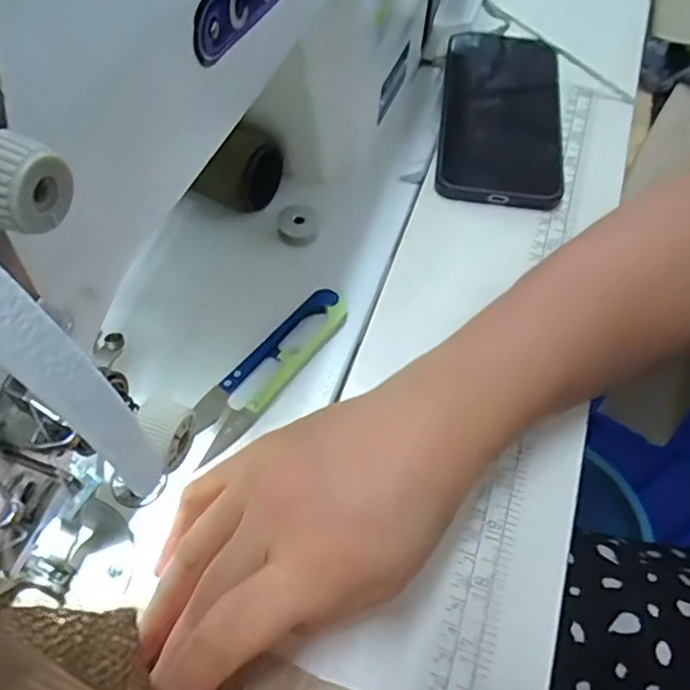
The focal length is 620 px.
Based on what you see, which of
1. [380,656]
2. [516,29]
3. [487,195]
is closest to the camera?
[380,656]

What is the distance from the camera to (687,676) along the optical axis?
37.6 centimetres

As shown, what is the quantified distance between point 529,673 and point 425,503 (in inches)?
3.62

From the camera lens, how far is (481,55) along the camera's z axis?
456 mm

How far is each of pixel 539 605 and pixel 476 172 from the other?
252 millimetres

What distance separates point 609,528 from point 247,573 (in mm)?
717

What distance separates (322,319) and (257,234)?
69 mm

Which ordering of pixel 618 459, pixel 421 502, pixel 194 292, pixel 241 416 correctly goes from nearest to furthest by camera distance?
pixel 421 502 < pixel 241 416 < pixel 194 292 < pixel 618 459

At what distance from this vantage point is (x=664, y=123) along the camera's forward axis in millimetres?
456

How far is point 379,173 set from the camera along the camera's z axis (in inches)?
15.26

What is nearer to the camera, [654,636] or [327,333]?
[327,333]

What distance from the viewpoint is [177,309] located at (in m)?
0.334

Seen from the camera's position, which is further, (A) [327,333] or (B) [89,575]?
(A) [327,333]

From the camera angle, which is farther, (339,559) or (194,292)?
(194,292)

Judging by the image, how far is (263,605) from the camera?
20.3 centimetres

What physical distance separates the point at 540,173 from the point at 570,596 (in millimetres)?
274

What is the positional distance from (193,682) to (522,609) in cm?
13.7

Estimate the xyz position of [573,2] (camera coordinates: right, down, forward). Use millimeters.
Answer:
(241, -362, 653)

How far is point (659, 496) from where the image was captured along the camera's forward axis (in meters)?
0.795

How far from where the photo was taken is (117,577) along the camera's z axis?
263 mm

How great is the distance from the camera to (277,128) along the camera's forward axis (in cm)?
35.4

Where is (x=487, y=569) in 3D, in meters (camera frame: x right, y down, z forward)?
(0.062, 0.097, 0.268)

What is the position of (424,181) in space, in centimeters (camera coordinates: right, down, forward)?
(5.1, -10.5, 39.7)
